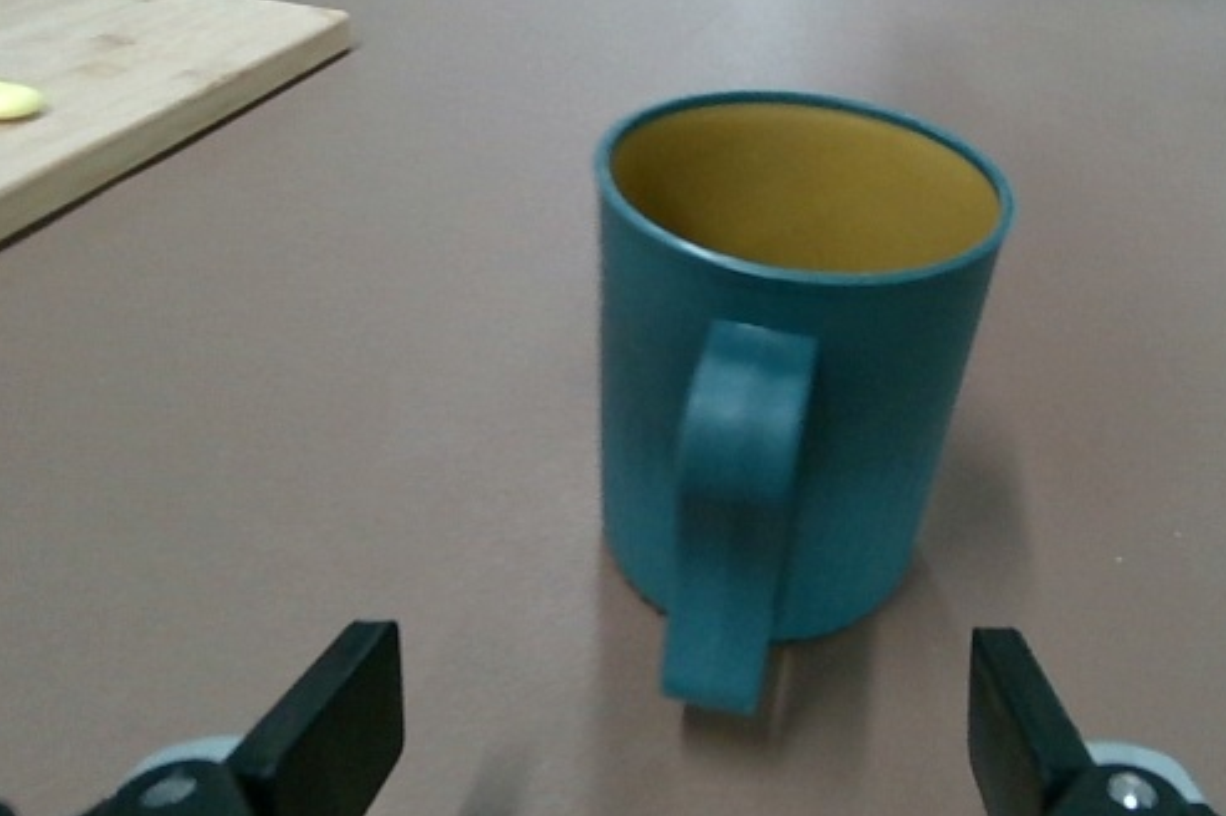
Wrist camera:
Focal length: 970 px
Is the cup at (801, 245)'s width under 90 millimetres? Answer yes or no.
Yes.

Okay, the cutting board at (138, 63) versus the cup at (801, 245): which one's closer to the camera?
Closer: the cup

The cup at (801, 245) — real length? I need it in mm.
I'd say 118 millimetres.

